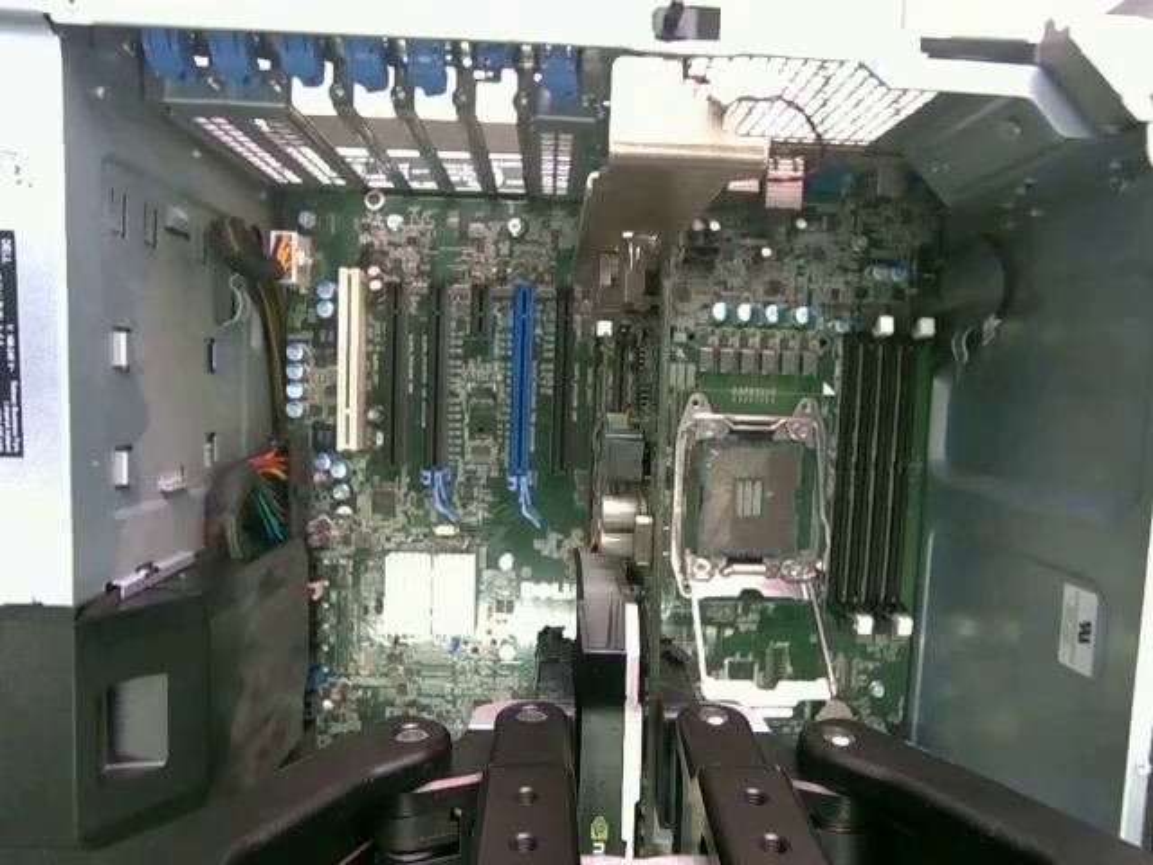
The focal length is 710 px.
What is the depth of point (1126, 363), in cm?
22.7
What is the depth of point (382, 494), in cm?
35.2
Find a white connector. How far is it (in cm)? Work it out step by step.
Pixel: (350, 287)
Opposite edges: (351, 269), (351, 451)
Span in pixels = 451 − 269 = 182 px
Real span ≈ 8.6 cm
Distance from the camera = focal length × real span ÷ span in pixels = 710 × 8.6 ÷ 182 = 33.5 cm
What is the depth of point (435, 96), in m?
0.23
